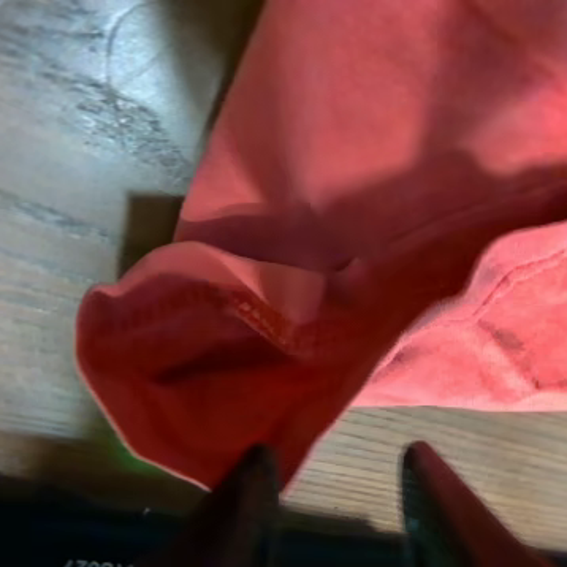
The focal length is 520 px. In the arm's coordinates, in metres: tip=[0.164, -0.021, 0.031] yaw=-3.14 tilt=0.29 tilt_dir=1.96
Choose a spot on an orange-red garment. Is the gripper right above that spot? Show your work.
Orange-red garment: pixel (390, 271)
Where the gripper would land: (321, 359)
Gap right in the image ≈ 0.017 m
Gap up in the image ≈ 0.015 m
Image right, in the arm's axes = (cos(yaw), sin(yaw)) = (cos(-3.14), sin(-3.14)) = (-1.000, -0.002)
Image up, in the arm's axes = (-sin(yaw), cos(yaw)) = (0.002, -1.000)
Move = gap right × image right + gap up × image up = 0.017 × (-1.000, -0.002) + 0.015 × (0.002, -1.000) = (-0.017, -0.015) m
Goal = tip + move = (0.164, -0.021) + (-0.017, -0.015) = (0.147, -0.036) m
Length of the move = √((-0.017)² + (-0.015)²) = 0.023 m
Lined up (within 0.02 m)? 0.023 ≥ 0.02, so no
